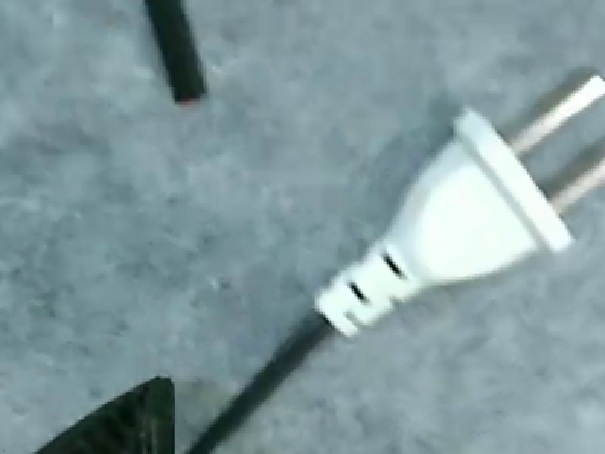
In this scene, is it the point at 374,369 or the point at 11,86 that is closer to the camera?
the point at 11,86

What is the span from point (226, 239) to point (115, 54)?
0.036m

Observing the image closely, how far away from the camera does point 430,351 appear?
13.6 centimetres

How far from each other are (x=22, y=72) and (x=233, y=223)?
1.62 inches

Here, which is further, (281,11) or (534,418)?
(534,418)

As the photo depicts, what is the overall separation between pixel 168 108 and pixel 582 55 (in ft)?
0.208

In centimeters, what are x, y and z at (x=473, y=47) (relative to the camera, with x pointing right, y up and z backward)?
(2.5, 2.7, -10.9)

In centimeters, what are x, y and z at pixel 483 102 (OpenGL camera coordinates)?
(2.8, 1.9, -11.3)

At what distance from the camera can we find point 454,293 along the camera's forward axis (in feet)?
0.425

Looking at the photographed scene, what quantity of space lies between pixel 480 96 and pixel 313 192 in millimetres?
30

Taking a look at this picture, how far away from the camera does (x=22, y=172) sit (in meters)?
0.111

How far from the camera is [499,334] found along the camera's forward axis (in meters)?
0.135

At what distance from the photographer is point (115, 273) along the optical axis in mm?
121

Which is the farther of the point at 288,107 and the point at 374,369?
the point at 374,369

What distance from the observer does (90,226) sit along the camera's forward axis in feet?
0.381

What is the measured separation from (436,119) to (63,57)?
5.8 centimetres

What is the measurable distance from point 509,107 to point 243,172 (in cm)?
4.3

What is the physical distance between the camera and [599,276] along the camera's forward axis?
0.431 ft

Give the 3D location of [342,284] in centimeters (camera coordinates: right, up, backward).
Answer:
(0.7, -1.0, -12.6)

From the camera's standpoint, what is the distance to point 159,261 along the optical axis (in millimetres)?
121

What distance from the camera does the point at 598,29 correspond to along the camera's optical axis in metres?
0.110
